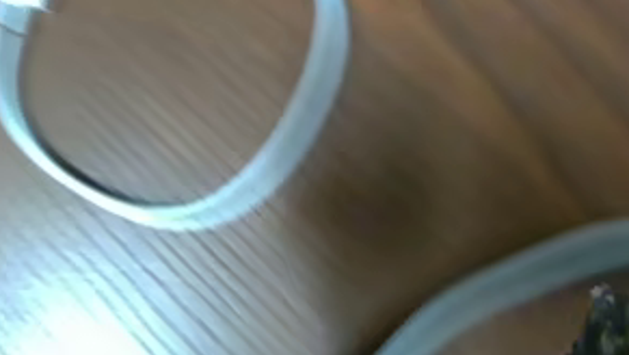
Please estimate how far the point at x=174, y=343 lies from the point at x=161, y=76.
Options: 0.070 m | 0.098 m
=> 0.070 m
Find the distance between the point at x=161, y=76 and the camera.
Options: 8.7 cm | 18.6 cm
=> 18.6 cm
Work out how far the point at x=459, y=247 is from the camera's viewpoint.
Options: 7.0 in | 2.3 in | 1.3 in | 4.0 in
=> 7.0 in
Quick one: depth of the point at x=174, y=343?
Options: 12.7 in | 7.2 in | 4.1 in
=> 7.2 in
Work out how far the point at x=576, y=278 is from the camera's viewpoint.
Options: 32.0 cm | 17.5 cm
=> 17.5 cm
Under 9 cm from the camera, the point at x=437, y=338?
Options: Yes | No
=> No
